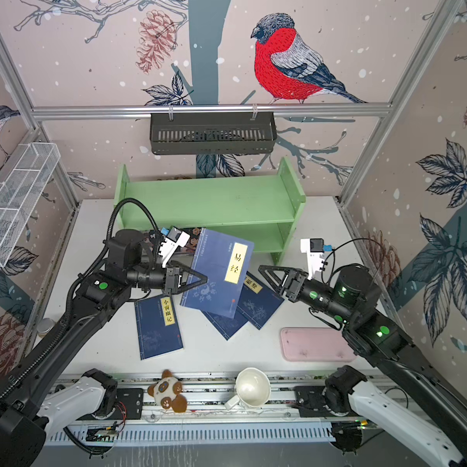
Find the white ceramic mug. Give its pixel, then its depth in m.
(253, 386), 0.758 m
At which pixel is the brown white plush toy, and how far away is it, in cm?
(167, 392), 73.4 cm
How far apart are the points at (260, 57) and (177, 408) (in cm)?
101.7
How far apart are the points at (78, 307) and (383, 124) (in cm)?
108.7
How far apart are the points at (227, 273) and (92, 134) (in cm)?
73.3
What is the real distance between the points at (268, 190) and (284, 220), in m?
0.136
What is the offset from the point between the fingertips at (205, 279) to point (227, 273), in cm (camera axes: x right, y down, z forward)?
5.1, -1.4, 0.2
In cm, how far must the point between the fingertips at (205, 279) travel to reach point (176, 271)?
9.1
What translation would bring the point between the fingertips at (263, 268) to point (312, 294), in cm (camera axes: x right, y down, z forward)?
8.0, 4.0, -8.9
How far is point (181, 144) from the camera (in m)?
1.066
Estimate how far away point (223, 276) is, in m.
0.652
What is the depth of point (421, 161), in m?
0.827
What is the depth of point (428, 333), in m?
0.817
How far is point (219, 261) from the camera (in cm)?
64.3
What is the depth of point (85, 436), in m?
0.705
